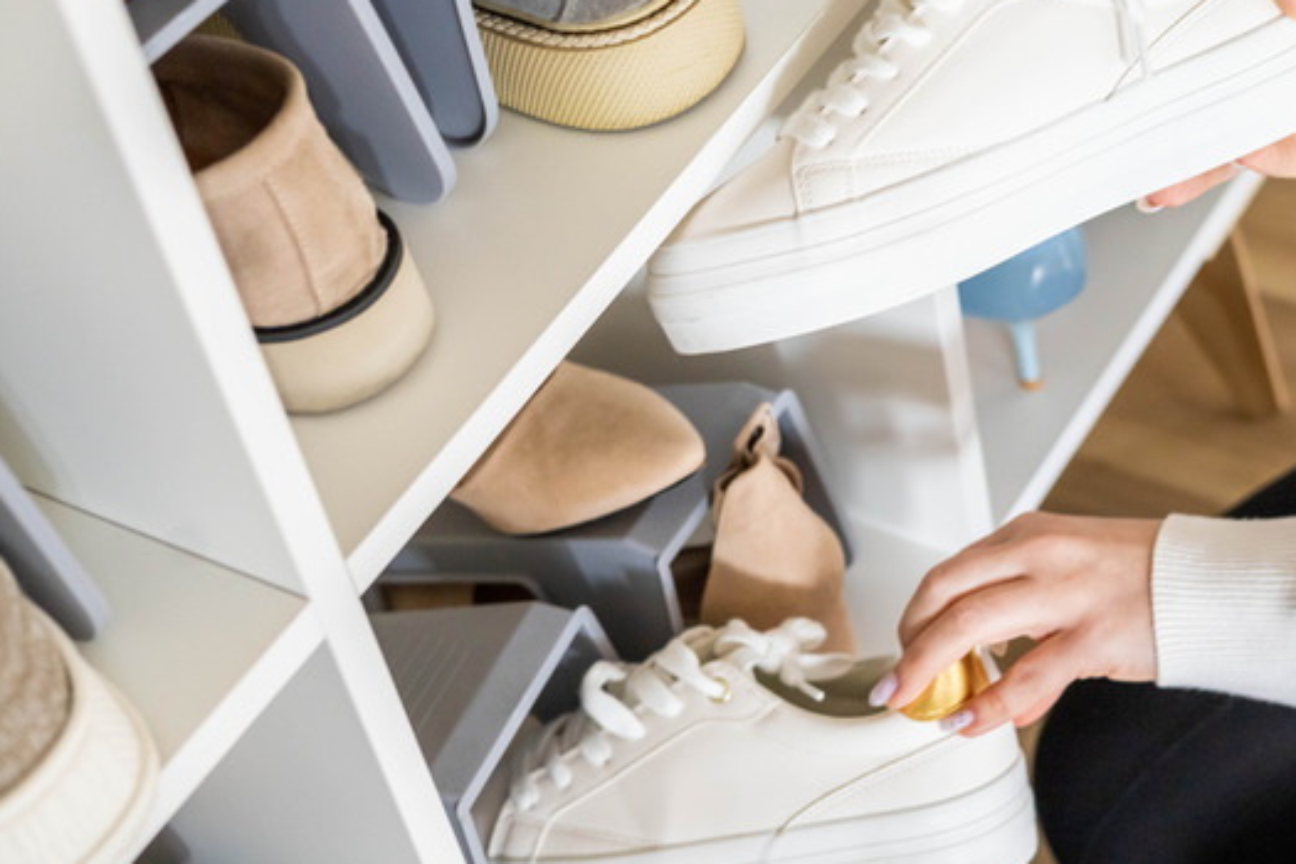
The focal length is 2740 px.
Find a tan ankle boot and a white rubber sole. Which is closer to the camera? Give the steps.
Tan ankle boot: at (294, 228), depth ≈ 86.5 cm
White rubber sole: at (993, 198), depth ≈ 97.7 cm
Depths: 86.5 < 97.7
Closer: tan ankle boot
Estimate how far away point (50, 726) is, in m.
0.779
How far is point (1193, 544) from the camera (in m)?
0.998
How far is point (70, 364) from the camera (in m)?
0.808
